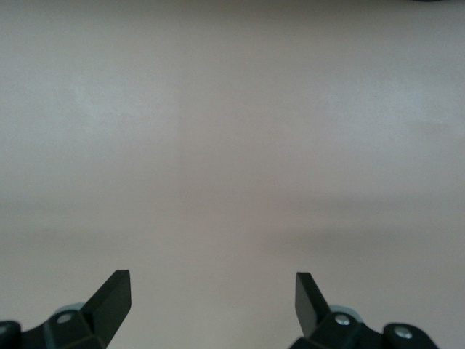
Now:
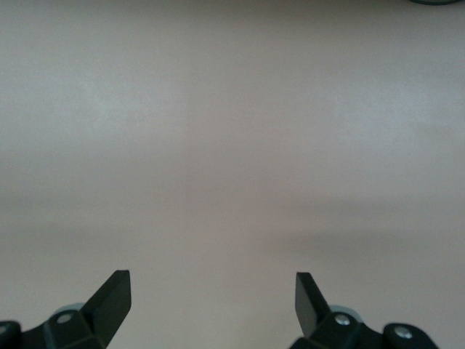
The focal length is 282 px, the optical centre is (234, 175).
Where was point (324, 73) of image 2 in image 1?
[317, 72]
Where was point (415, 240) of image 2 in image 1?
[412, 239]
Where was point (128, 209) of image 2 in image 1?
[122, 213]
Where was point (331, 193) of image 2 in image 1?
[327, 193]
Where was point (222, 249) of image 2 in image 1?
[218, 251]
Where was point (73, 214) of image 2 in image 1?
[66, 219]
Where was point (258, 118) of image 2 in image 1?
[251, 119]
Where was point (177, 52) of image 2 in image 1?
[168, 54]
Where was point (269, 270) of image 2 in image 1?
[266, 272]
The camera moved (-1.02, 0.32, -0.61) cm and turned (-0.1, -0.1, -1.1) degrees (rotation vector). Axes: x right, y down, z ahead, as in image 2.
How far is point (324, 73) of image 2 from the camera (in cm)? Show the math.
Same point in image 1: (317, 72)
Lens distortion: small
With the camera's turn undone = (317, 72) rotated by (0.1, 0.1, 1.1) degrees = (320, 73)
Parallax in x = 320 - 324 = -4 px, too small to triangulate
Depth by eye: about 54.7 cm
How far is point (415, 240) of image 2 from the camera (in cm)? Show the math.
Same point in image 1: (412, 239)
Lens distortion: small
With the camera's turn undone = (412, 239) rotated by (0.1, 0.1, 1.1) degrees = (411, 242)
Parallax in x = 411 - 415 = -4 px, too small to triangulate
Depth by eye: about 59.7 cm
